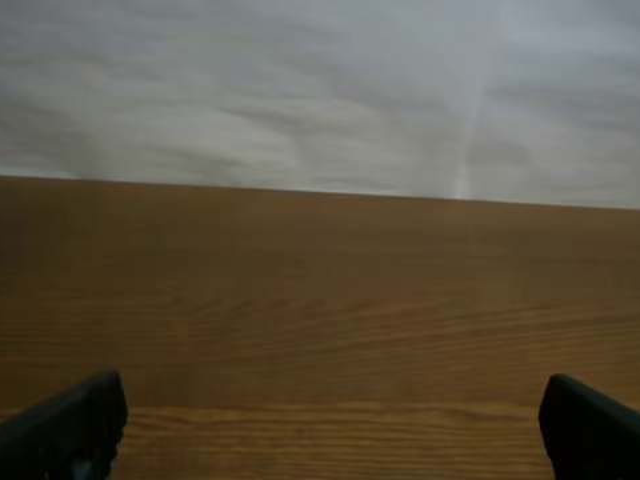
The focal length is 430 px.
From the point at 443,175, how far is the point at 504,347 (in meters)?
0.332

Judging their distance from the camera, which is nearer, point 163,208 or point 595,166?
point 163,208

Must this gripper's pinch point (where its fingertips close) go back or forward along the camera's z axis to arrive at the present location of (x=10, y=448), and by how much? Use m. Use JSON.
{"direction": "back", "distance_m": 0.027}

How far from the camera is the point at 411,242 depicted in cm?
53.6

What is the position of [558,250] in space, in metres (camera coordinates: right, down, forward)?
(0.307, 0.013, 0.549)

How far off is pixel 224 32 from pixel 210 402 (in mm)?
439

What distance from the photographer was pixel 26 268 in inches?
16.71

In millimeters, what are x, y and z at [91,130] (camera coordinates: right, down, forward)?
(-307, -148, 583)

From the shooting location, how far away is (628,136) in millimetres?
636

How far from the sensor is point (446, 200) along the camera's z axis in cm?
65.8

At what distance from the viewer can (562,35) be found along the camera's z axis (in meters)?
0.559

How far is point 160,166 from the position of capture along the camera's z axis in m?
0.614

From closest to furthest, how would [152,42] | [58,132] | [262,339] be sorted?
[262,339] → [152,42] → [58,132]

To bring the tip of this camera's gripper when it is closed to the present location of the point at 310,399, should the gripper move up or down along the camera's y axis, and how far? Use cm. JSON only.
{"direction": "down", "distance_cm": 8.0}

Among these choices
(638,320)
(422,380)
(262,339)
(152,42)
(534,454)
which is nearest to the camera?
(534,454)

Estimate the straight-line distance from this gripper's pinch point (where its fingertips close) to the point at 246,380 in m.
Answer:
0.245

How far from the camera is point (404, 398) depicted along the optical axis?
321 millimetres

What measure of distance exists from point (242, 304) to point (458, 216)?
35.3cm

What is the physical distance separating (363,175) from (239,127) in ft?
0.625

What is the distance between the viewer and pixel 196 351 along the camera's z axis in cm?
34.7

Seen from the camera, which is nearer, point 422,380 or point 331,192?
point 422,380

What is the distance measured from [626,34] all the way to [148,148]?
2.171 feet

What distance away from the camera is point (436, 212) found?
62.0 cm

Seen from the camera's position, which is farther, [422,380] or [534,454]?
[422,380]

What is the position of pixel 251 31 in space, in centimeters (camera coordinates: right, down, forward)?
(-8.5, -25.9, 53.7)

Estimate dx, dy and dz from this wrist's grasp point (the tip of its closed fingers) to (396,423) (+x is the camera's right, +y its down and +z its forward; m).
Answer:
(0.052, 0.093, 0.204)

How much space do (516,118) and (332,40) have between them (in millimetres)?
284
